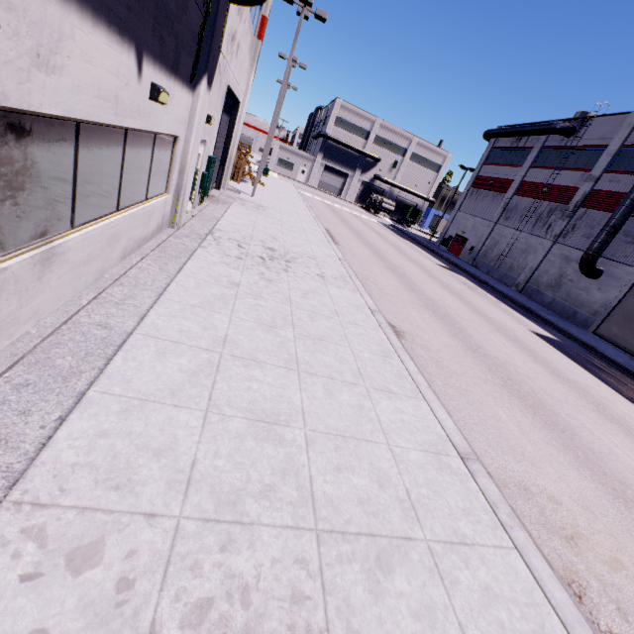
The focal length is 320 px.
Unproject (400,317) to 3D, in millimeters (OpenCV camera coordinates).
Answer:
(2789, 17, 10562)

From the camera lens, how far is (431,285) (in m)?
17.5

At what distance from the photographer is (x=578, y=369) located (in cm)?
1309

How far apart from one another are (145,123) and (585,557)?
379 inches

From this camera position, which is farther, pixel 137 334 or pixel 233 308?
pixel 233 308

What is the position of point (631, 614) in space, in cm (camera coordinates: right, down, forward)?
(377, 356, 379)

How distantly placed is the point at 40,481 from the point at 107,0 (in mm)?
5139

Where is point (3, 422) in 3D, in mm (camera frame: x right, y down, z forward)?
(-2944, 991, 2977)

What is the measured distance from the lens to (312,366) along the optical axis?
5.50m

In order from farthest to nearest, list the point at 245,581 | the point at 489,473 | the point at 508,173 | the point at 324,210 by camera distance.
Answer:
1. the point at 508,173
2. the point at 324,210
3. the point at 489,473
4. the point at 245,581

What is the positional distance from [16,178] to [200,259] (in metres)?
4.63

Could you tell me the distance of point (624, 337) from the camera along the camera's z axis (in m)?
14.1

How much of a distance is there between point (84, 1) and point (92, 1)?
0.17 metres

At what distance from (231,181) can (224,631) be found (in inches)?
962

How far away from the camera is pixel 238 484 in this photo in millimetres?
3129

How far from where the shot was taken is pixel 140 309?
17.5 ft

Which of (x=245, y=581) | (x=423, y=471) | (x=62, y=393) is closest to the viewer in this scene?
(x=245, y=581)

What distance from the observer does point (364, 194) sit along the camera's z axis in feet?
210

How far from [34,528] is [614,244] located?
31445mm

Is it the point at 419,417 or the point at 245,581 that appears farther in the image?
the point at 419,417

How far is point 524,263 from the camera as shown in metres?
29.2

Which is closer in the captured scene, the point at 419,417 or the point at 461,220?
the point at 419,417

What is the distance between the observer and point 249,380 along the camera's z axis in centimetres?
455
